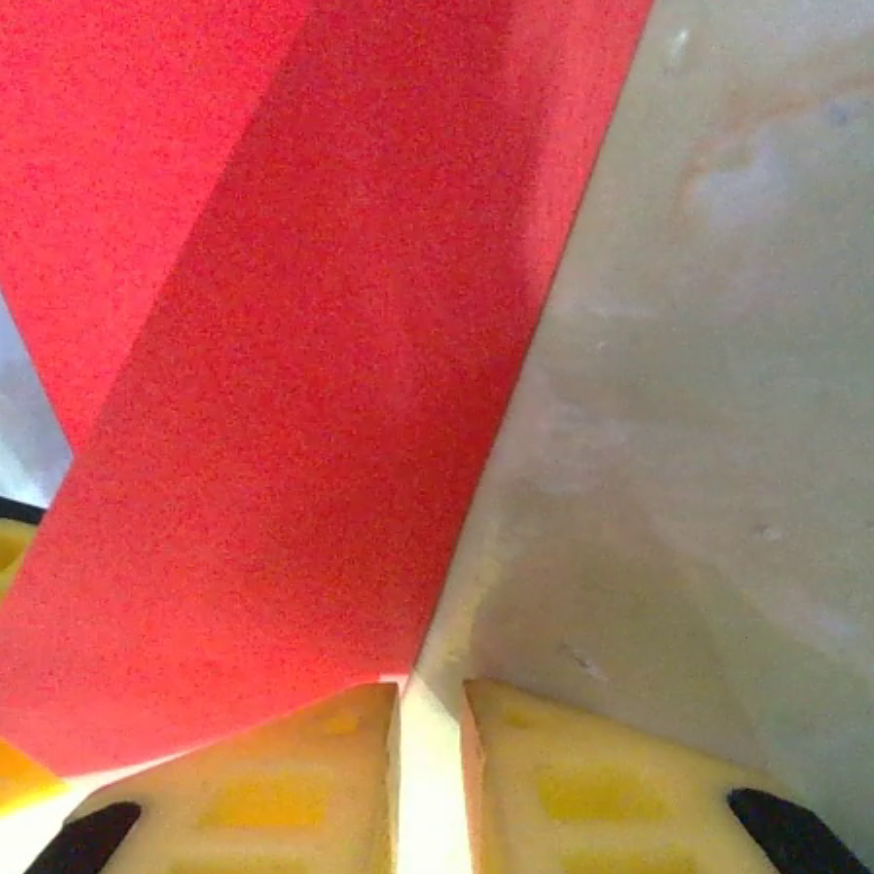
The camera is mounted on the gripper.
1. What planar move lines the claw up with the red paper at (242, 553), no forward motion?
Left 2.2 centimeters / up 2.2 centimeters.
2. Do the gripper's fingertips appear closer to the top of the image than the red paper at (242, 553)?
No.
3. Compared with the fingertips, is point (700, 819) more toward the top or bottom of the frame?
Bottom.
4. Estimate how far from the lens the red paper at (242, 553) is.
About 8.7 centimeters.
